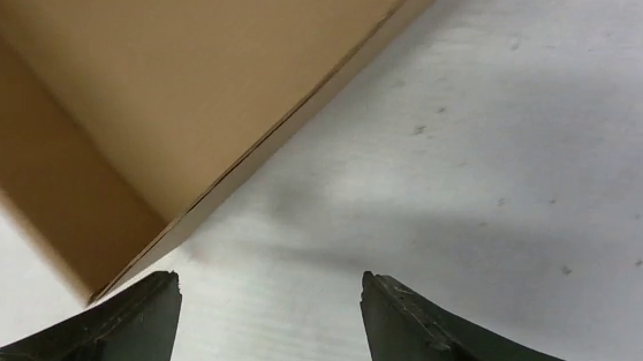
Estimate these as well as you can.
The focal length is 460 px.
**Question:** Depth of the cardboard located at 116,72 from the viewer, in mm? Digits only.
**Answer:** 194

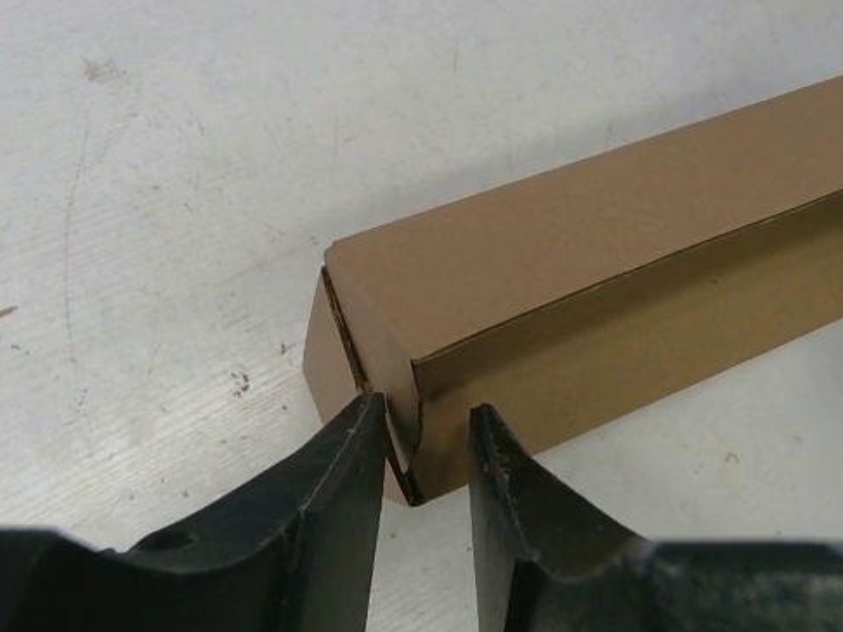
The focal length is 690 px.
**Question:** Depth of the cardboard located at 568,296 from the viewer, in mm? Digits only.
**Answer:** 142

